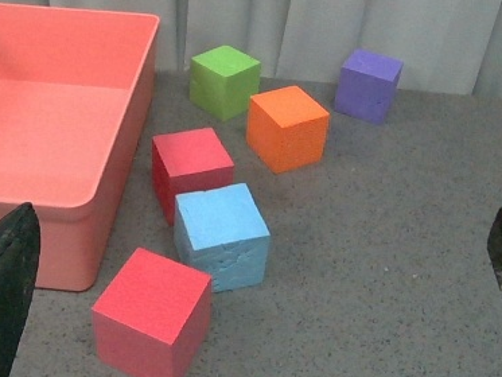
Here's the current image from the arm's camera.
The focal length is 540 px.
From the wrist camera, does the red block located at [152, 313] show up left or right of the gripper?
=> The red block located at [152, 313]? left.
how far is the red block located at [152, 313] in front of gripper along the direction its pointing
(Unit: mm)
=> Looks like 156 millimeters.
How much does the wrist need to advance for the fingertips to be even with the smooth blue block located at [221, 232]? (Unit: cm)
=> Something like 23.1 centimeters.
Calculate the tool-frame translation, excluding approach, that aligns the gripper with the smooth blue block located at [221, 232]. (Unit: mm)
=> Move 2 millimeters to the left and 204 millimeters down.
